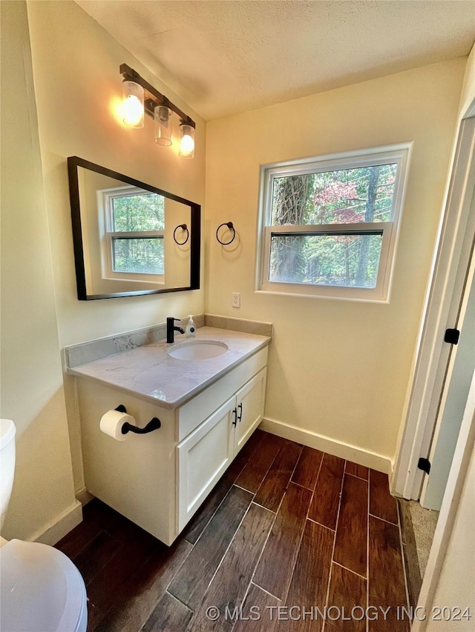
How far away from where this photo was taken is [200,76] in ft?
4.58

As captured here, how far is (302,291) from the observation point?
5.81 ft

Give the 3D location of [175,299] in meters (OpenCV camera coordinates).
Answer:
(-0.44, -0.12, 1.78)

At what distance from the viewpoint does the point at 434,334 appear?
126cm

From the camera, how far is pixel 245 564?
1111mm

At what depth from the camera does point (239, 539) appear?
47.9 inches

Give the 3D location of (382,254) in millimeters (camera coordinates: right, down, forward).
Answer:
(894, -380, 1534)

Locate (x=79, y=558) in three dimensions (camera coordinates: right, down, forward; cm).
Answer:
(-71, 109, 112)

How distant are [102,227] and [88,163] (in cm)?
28

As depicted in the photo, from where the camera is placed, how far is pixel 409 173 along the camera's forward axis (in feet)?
4.44

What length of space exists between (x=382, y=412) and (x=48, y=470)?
6.07 feet

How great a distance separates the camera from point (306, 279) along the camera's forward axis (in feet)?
5.79

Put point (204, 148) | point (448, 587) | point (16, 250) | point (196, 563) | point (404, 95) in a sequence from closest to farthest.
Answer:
point (448, 587) < point (16, 250) < point (196, 563) < point (404, 95) < point (204, 148)

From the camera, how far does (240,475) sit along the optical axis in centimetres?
159

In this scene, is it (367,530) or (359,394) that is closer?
(367,530)

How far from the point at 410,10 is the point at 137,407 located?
197 centimetres

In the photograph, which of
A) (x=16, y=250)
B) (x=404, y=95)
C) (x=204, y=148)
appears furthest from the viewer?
(x=204, y=148)

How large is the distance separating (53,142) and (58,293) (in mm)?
624

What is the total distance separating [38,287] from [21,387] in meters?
0.40

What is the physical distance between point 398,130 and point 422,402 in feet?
4.86

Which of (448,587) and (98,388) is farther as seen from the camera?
(98,388)

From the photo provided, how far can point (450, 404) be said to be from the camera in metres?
1.25
